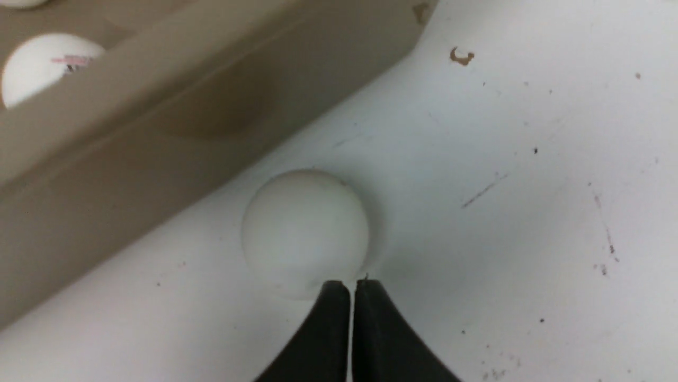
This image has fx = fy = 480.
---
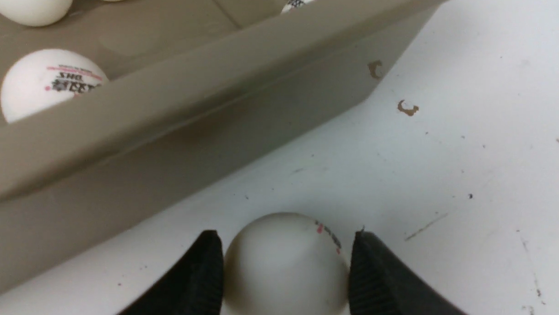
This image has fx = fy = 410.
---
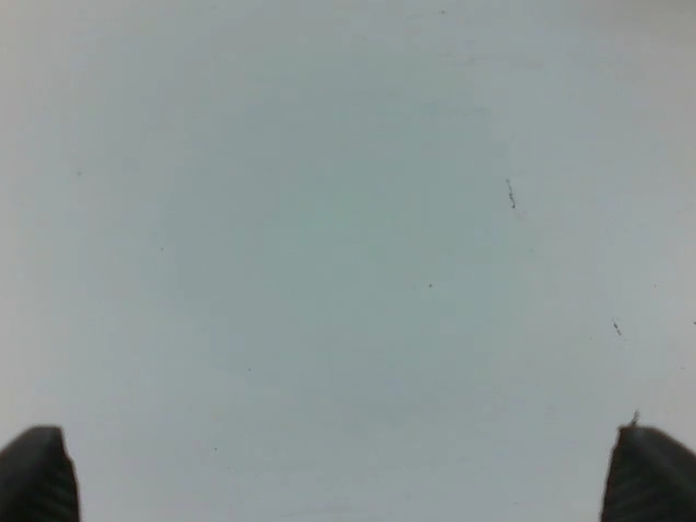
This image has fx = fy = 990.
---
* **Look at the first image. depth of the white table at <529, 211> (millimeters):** 176
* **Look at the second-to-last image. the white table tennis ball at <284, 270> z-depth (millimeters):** 113
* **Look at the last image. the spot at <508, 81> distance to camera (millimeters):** 414
